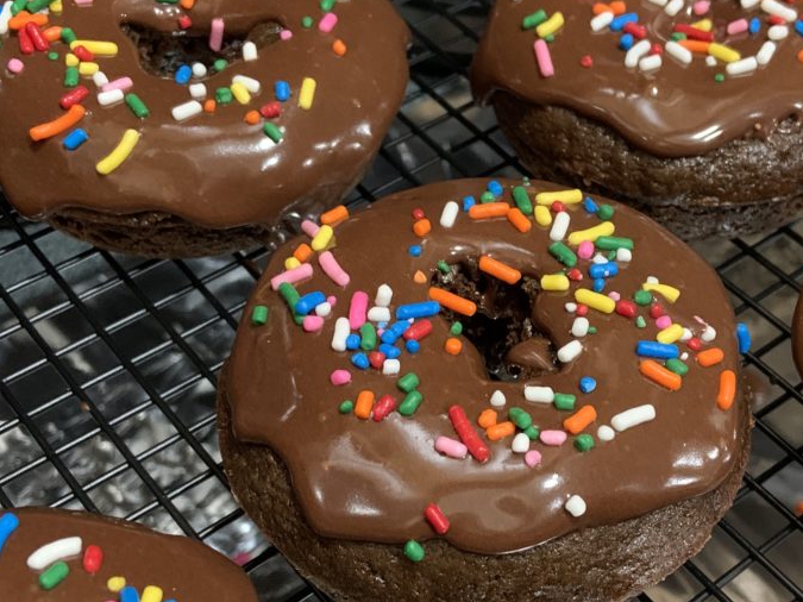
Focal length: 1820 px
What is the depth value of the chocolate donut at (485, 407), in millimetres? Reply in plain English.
Depth: 262 millimeters.

